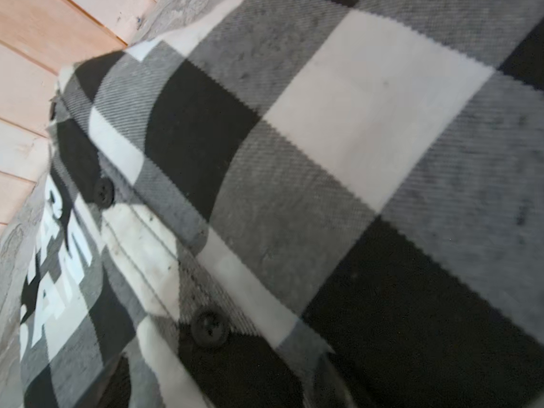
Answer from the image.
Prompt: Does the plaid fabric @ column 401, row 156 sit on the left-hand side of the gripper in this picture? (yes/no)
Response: No

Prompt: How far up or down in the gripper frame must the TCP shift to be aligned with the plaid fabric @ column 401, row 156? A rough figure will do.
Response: Up: 0.06m

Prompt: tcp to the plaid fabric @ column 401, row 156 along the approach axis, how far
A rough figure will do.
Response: 0.02m

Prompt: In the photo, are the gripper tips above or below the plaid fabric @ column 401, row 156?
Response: Below

